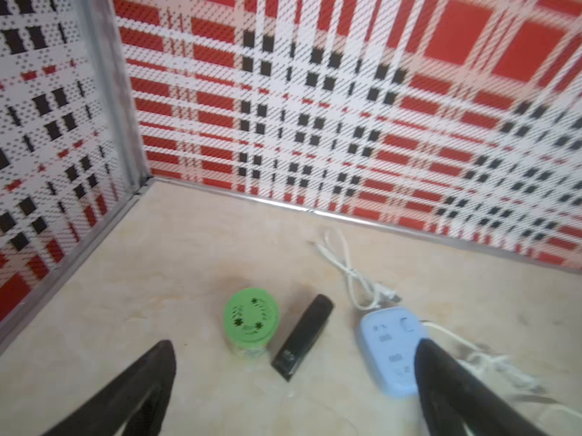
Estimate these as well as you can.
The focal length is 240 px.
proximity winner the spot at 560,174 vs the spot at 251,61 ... spot at 251,61
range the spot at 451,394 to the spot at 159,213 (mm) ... 487
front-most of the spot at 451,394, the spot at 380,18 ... spot at 451,394
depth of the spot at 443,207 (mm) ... 572
